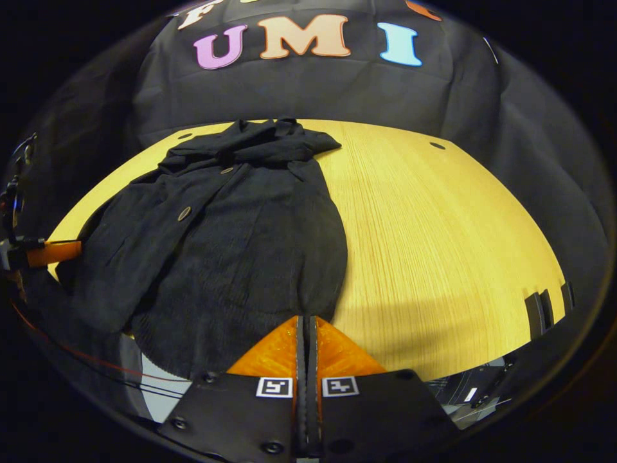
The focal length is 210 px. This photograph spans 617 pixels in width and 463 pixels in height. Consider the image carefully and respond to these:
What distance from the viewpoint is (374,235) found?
221 mm

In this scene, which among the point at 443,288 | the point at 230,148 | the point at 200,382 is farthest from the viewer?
the point at 230,148

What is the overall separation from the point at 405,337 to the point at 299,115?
0.929 metres

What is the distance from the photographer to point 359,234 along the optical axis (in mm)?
222

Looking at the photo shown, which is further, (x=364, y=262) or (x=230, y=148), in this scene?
(x=230, y=148)

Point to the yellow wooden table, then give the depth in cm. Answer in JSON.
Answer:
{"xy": [440, 231], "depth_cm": 23.0}

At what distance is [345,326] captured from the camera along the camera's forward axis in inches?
5.71

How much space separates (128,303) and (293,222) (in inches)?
7.60

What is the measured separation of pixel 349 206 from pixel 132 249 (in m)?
0.264

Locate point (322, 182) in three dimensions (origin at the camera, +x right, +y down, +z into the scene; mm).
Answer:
(21, -78, 291)

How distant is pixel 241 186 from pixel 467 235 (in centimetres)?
31.4

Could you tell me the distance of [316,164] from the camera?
33.3 centimetres

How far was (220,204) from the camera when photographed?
234 mm

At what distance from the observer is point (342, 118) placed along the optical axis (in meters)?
0.754

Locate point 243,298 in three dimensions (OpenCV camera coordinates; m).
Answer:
(-0.051, 0.059, 0.153)

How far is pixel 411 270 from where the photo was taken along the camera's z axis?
0.186 metres

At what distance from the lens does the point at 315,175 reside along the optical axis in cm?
30.5

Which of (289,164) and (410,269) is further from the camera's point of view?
(289,164)
